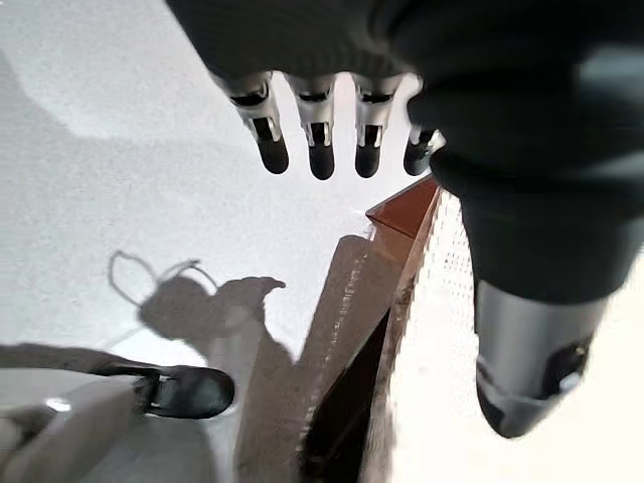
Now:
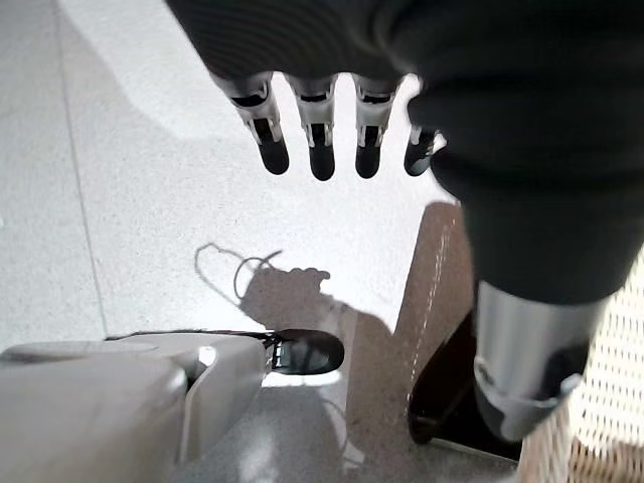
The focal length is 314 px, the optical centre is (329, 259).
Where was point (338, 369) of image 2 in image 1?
[226, 410]
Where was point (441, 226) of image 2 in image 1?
[352, 260]
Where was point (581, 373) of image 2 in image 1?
on the gripper
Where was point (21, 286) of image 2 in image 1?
out of view
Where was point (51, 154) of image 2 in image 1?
out of view
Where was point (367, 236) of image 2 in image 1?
[277, 266]
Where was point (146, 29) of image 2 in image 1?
[51, 22]
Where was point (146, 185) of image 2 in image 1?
[22, 191]
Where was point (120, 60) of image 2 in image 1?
[14, 51]
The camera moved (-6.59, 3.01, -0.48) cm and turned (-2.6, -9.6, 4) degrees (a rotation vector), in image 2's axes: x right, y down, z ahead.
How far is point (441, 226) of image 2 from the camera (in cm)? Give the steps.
In image 1: (352, 260)
Lens distortion: small
With the camera's turn undone = (352, 260) rotated by (2.6, 9.6, -4) degrees = (406, 242)
Parallax in x = 406 - 441 = -35 px
Pixels from centre = 406 - 329 = 77 px
Depth = (focal length × move right - pixels from centre × move ahead) / parallax = (314 × (-6.59) - 77 × (-0.48)) / (-35) = (-2069.26 - (-36.96)) / (-35) = -2032.3 / (-35) = 58.1 cm
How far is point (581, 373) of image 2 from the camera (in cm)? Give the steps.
In image 1: it moves with the camera, so can't triangulate
Depth ≈ 7.8 cm
